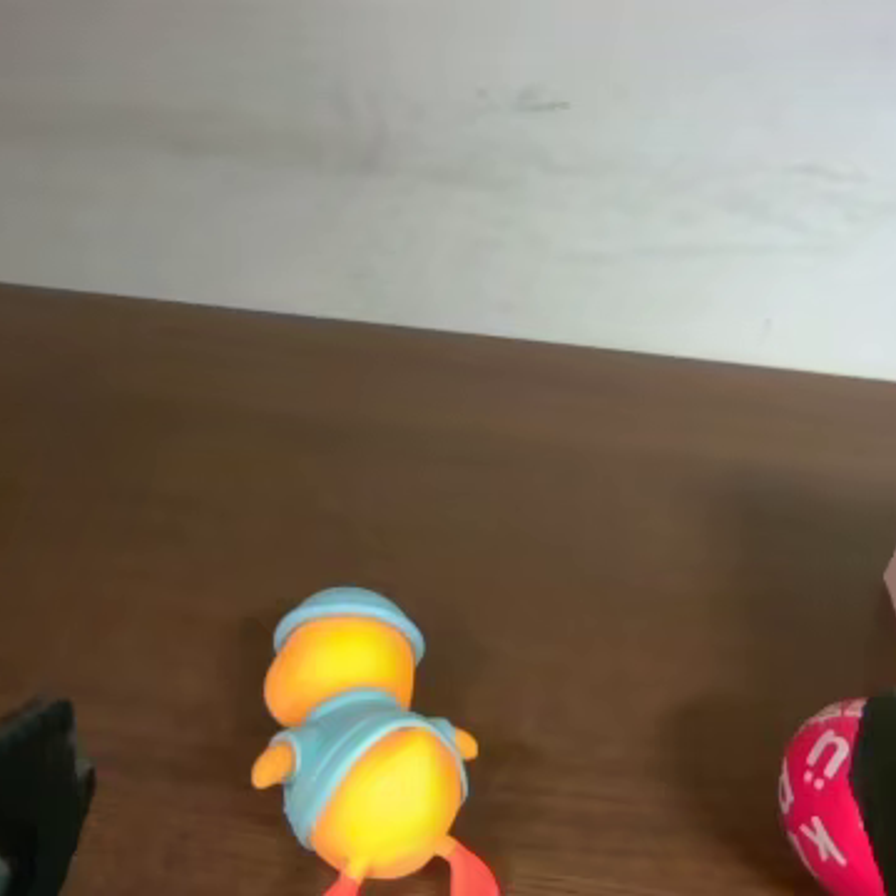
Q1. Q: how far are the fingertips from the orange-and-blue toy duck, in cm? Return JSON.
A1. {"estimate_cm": 16}

